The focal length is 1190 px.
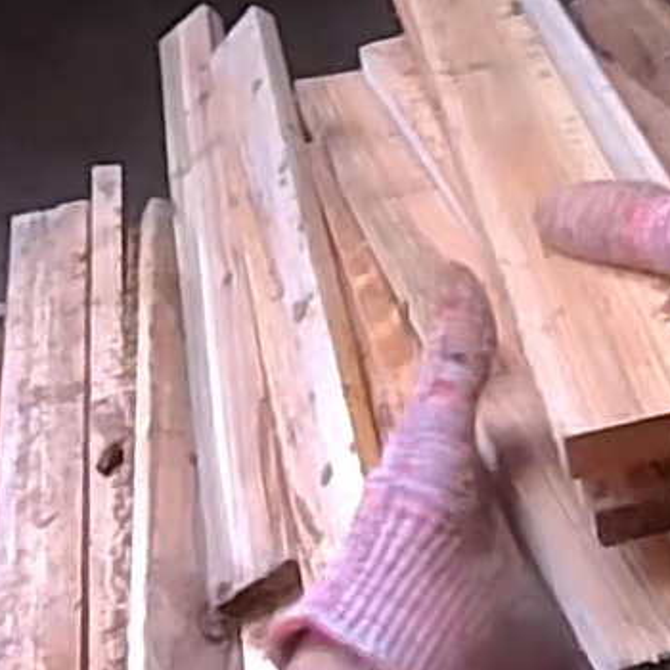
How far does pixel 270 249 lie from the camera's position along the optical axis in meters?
0.684

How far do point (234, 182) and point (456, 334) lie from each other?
14.18 inches

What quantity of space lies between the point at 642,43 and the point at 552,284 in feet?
1.081

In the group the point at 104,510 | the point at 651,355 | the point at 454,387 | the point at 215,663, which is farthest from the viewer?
the point at 104,510

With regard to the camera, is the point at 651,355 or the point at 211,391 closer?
the point at 651,355

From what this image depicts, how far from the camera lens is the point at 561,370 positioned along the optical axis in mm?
373

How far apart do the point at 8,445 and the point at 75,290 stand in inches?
4.70

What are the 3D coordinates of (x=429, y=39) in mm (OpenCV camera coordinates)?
(47, -149, 596)

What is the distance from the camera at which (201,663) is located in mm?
566

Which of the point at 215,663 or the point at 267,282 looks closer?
the point at 215,663

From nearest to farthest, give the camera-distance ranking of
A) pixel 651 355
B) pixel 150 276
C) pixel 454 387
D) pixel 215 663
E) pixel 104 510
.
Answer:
pixel 651 355 < pixel 454 387 < pixel 215 663 < pixel 104 510 < pixel 150 276

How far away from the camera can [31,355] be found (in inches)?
29.14

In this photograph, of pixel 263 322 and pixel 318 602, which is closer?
pixel 318 602

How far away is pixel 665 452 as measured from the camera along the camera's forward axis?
35.1 cm

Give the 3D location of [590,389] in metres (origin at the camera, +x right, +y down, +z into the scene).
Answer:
(0.077, 0.017, 0.362)

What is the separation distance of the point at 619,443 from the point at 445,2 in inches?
13.68

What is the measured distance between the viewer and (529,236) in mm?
433

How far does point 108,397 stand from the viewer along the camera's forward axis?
70.1 centimetres

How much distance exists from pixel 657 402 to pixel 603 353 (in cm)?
2.9

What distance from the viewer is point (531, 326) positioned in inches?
15.51

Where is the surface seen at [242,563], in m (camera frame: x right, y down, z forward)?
(-0.045, 0.111, 0.577)

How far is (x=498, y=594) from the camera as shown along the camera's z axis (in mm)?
400

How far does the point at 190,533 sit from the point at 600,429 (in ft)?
1.021
